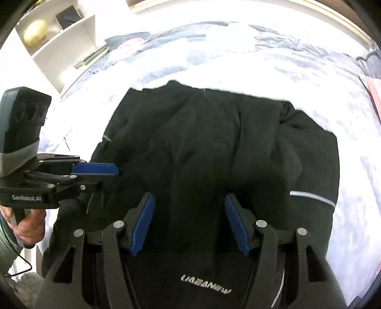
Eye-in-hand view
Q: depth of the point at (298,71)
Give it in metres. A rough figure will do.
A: 0.33
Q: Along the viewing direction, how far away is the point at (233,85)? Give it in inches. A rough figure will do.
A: 13
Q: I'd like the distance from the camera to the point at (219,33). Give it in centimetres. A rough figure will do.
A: 48
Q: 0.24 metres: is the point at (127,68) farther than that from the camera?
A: yes
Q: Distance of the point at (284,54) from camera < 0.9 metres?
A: yes
